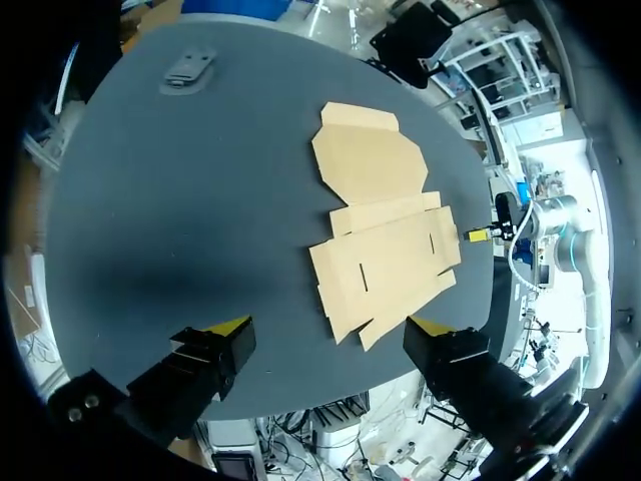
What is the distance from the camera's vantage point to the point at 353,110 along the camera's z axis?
12.77 inches

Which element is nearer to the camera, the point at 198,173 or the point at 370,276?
the point at 198,173

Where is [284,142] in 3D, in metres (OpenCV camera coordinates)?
(-0.062, -0.145, 0.263)

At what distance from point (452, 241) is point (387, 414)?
1.71 m

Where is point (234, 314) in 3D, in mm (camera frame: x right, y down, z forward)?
(-111, 78, 222)

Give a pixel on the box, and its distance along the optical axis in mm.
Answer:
(385, 234), 340 mm

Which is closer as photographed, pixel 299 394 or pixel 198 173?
pixel 198 173

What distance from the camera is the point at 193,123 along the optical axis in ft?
0.65

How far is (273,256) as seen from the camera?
0.25 metres

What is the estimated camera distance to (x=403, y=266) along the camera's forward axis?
1.178 ft

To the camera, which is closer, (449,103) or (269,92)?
(269,92)

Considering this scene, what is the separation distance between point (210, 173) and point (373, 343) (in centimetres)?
34.3

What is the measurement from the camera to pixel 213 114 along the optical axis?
212mm

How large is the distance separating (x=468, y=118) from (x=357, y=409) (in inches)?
150.22

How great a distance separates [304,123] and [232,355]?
30.9cm

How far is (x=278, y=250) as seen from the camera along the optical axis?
25.3 cm

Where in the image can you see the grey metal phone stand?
[189,68]

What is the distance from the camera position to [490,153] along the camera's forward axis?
1.01 metres

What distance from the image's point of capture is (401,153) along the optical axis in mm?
375
